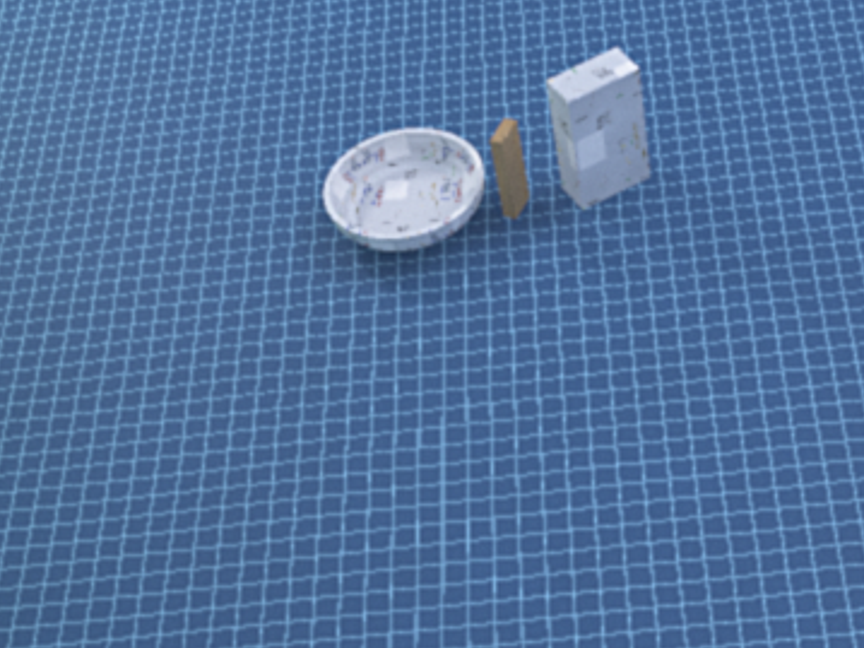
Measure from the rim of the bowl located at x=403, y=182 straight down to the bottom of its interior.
2.0 cm.
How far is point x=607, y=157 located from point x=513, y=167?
5.8 cm.
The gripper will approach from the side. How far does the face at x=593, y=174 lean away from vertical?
0°.
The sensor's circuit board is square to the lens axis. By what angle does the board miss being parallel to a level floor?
45°.
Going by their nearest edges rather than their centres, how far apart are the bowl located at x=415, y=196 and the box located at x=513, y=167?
1.0 cm.
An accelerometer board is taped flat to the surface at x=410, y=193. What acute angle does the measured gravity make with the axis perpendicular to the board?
0°.
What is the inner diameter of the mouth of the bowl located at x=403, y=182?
9.3 cm.
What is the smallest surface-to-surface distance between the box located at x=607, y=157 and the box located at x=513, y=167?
2.1 cm.
